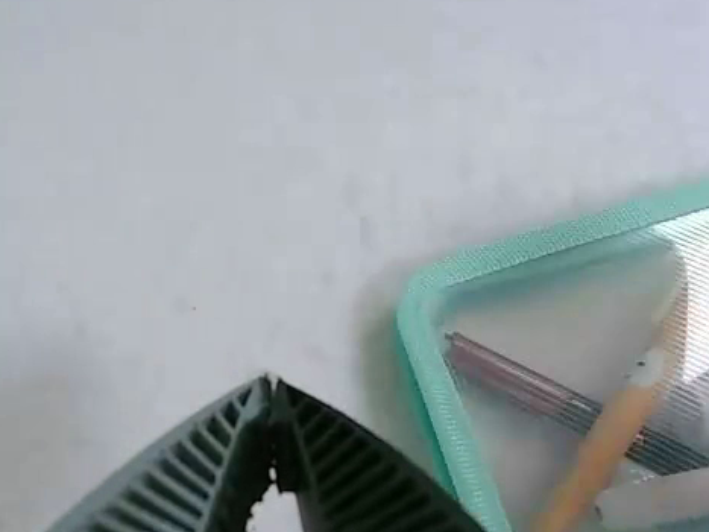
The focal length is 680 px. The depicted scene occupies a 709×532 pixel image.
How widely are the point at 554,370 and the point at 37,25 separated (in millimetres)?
242

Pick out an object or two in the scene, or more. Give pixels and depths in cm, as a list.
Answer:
- white pen (699, 488): 20.3 cm

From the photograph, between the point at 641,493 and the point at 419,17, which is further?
the point at 419,17

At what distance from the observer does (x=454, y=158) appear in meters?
0.26

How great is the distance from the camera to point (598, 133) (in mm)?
260

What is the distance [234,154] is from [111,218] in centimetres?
5.1

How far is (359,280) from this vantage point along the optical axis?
23.7 cm

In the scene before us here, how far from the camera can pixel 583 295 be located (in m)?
0.24

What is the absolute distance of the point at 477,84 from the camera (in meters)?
0.27

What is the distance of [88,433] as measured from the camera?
8.50 inches

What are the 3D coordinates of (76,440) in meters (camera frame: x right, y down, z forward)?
(-0.089, 0.056, 0.215)

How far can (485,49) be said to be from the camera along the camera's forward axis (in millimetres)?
275

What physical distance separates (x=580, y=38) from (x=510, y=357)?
5.27 inches

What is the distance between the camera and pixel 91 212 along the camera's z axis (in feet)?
0.81

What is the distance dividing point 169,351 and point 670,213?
7.03 inches

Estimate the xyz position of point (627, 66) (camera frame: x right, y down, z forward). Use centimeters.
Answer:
(10.4, -7.6, 27.2)
